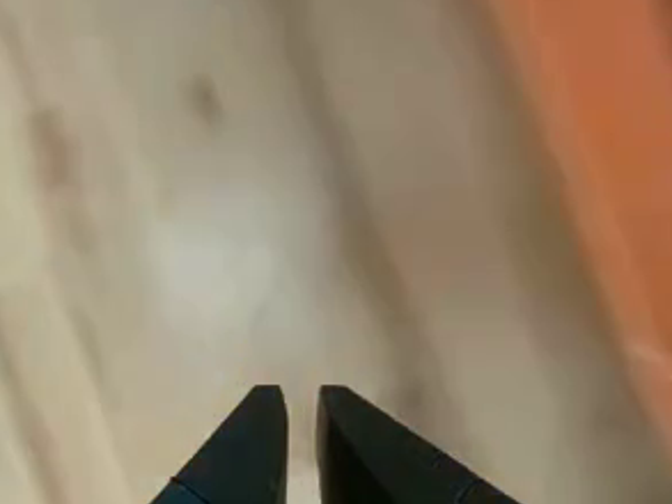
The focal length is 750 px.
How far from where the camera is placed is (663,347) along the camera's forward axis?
0.283m

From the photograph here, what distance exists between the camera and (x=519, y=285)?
0.950ft

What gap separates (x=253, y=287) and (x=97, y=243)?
6.8cm

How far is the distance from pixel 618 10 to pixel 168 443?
0.778 ft

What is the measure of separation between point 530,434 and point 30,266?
214mm

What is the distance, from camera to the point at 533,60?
283 millimetres

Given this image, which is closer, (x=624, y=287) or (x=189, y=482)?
(x=189, y=482)

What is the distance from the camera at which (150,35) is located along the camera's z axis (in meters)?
0.294

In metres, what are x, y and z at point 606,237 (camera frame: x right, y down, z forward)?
(0.097, -0.005, 0.284)

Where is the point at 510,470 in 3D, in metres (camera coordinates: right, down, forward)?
(0.067, 0.085, 0.295)

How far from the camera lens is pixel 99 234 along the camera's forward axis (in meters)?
0.301

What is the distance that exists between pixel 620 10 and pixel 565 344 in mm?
121

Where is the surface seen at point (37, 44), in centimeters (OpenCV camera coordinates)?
(-12.2, -8.5, 29.7)

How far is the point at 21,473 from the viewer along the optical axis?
0.311m

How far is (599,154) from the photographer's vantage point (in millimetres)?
283

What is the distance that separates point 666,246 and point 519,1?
10.2 centimetres

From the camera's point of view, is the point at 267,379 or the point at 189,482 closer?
the point at 189,482

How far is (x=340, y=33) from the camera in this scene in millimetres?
288

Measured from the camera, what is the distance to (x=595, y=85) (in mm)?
282

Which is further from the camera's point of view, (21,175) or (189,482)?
(21,175)

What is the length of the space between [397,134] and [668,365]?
12.9 cm
